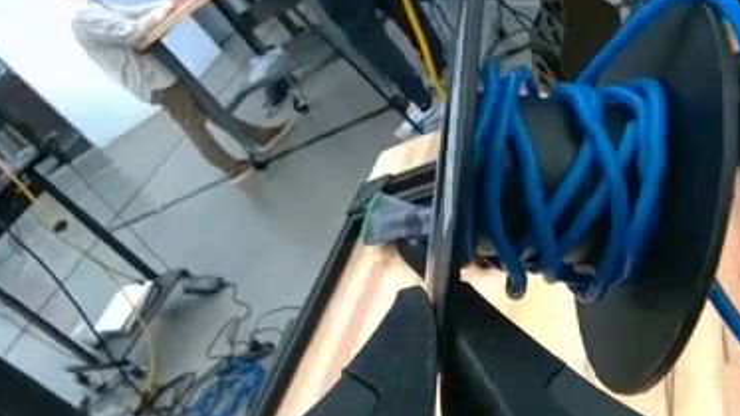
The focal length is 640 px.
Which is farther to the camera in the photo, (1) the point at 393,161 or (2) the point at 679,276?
(1) the point at 393,161

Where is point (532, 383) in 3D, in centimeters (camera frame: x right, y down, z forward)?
(1.8, 1.9, 7.0)

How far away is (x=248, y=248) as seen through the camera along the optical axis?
297.6 cm

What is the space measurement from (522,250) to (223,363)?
95.19 inches

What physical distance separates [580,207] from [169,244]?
3764 millimetres

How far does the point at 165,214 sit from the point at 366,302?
11.859 ft

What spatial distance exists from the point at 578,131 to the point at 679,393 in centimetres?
41.1

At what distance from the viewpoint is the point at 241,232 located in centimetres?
316.1

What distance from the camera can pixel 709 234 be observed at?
0.091m

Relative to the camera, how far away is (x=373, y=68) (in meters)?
2.703

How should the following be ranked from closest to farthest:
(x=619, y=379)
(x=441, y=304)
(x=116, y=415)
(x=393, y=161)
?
(x=441, y=304) < (x=619, y=379) < (x=393, y=161) < (x=116, y=415)

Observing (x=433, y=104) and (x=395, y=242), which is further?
(x=433, y=104)

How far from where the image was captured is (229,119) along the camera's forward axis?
354.2 cm

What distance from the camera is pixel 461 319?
9.1 cm

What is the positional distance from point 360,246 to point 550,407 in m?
0.798

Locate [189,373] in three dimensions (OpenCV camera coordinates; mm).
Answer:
(-699, 642, 2490)

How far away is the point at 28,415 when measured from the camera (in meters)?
1.799

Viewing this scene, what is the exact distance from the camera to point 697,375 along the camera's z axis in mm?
451

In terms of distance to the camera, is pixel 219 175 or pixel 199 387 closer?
pixel 199 387

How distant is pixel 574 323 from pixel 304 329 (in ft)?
1.161

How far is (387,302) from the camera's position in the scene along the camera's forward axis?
0.739m

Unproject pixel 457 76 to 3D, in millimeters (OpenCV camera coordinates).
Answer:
(14, -21, 101)

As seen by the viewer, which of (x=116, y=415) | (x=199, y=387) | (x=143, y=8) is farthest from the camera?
(x=143, y=8)
